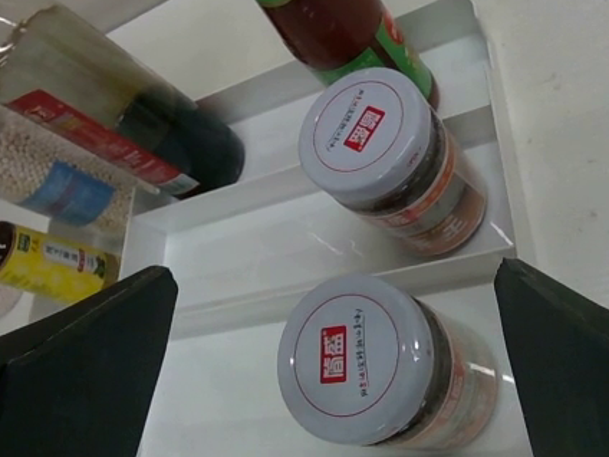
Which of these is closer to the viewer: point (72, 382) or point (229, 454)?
point (72, 382)
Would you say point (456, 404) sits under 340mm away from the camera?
Yes.
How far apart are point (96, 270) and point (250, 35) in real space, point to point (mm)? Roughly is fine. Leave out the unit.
226
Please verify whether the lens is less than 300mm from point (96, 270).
No.
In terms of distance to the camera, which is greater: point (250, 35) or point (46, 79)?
point (250, 35)
